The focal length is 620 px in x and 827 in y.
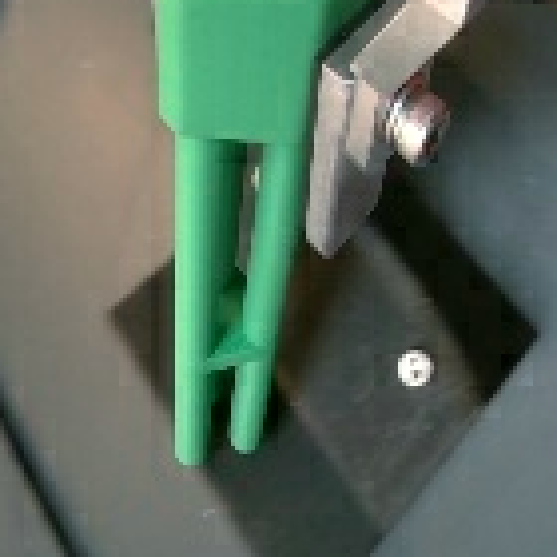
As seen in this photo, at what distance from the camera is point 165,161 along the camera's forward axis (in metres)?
0.278

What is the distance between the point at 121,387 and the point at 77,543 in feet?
0.253

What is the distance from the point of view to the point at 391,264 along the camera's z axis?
0.222 meters

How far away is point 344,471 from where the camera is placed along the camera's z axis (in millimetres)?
237

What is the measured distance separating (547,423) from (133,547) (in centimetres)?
19.9

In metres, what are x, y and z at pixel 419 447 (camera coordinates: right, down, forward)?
(0.049, 0.044, 0.222)

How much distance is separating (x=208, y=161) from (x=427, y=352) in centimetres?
11.2

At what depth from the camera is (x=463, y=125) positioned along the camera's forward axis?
0.213 metres

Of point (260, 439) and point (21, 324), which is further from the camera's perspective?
point (21, 324)

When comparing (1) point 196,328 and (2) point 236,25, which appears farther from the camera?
(1) point 196,328

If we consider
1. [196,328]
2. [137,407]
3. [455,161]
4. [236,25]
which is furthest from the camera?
[137,407]

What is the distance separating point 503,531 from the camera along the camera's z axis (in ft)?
0.711

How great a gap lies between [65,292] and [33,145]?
6.2 cm

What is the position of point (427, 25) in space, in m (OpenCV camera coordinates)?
(0.024, -0.031, 0.103)

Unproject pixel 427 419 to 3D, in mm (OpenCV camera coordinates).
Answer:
(51, 37, 219)

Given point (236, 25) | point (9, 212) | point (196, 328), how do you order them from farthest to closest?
point (9, 212), point (196, 328), point (236, 25)

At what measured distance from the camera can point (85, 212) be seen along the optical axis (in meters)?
0.306

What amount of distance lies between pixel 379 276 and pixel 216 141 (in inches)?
4.18

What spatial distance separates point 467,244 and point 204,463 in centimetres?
11.1

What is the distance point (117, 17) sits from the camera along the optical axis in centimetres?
28.7

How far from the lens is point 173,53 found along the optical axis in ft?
0.374

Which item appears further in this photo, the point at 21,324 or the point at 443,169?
the point at 21,324

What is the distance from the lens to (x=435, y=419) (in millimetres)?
218
